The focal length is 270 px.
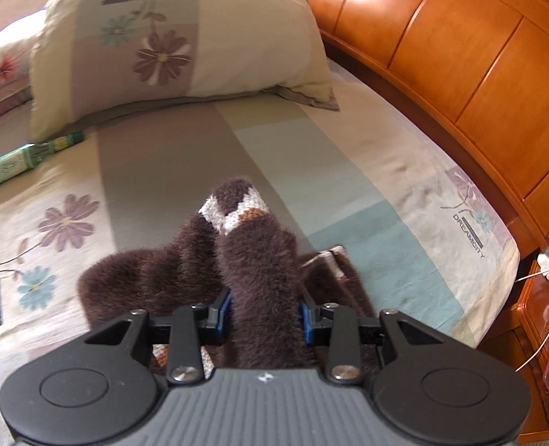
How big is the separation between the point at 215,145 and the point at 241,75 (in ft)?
0.522

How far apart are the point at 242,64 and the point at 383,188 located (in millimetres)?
341

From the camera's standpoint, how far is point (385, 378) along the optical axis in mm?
58

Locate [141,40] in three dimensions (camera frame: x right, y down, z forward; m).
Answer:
(-0.223, -0.312, 0.347)

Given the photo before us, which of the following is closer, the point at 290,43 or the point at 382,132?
the point at 290,43

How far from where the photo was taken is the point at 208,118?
464 millimetres

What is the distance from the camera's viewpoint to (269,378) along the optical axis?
0.061 meters

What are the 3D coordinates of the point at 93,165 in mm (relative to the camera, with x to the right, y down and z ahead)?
(-292, -95, 367)

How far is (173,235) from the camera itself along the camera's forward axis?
33.3 centimetres

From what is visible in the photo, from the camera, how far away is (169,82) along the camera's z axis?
41.5cm

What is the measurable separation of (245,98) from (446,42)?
0.515 m

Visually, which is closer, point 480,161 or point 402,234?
point 402,234

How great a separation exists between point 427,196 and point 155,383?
1.729 feet

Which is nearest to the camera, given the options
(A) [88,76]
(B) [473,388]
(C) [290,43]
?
(B) [473,388]

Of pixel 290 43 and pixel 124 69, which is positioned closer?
pixel 124 69

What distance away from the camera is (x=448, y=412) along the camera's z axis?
41 mm

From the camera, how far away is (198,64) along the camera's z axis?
415 millimetres

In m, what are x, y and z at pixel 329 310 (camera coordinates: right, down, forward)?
(0.022, 0.034, 0.103)

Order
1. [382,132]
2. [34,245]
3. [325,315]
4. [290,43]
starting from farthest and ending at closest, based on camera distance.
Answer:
1. [382,132]
2. [290,43]
3. [34,245]
4. [325,315]

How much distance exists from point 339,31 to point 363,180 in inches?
23.67

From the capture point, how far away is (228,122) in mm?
469

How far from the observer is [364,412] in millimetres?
48

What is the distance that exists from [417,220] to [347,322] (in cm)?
40.0
